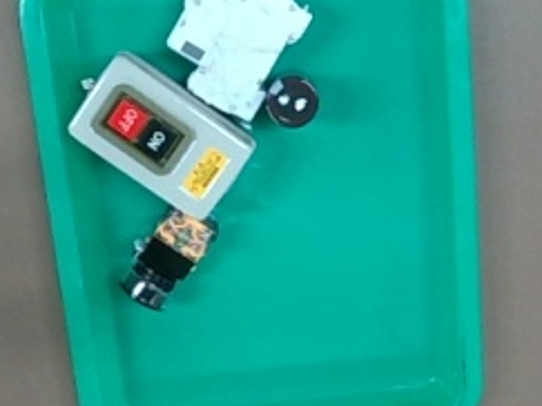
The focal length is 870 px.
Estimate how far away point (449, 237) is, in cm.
55.0
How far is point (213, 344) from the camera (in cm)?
58.5
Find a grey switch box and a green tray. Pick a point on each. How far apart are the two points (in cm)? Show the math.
Grey switch box: at (161, 130), depth ~ 49.9 cm
Green tray: at (398, 291), depth ~ 57.8 cm
Difference in the image plane ~ 17.9 cm
Depth difference = 57.8 - 49.9 = 7.9 cm
Distance = sqrt(difference in the image plane**2 + depth difference**2) = sqrt(17.9**2 + 7.9**2) = 19.6 cm
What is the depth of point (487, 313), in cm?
58.5
